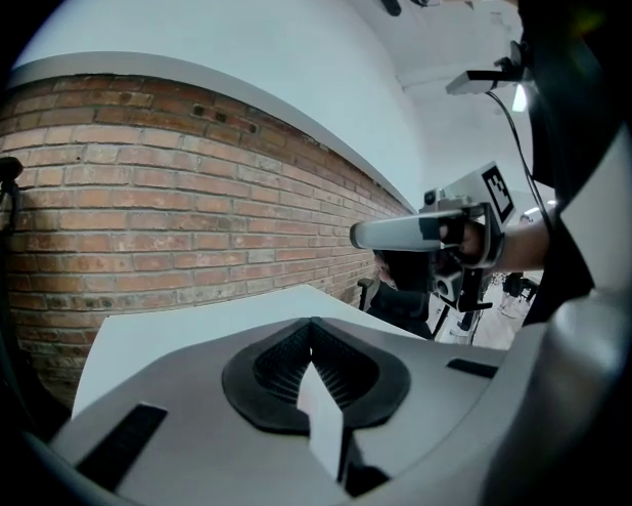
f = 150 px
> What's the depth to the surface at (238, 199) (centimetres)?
approx. 45.5 cm
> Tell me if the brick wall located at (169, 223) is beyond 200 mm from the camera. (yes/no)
yes
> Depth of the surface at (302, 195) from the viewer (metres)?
approx. 0.636 m
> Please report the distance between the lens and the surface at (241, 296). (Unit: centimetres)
approx. 52.8 cm
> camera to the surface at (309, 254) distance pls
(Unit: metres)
approx. 0.737 m
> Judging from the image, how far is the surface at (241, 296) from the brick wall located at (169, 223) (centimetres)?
approx. 34.2 cm
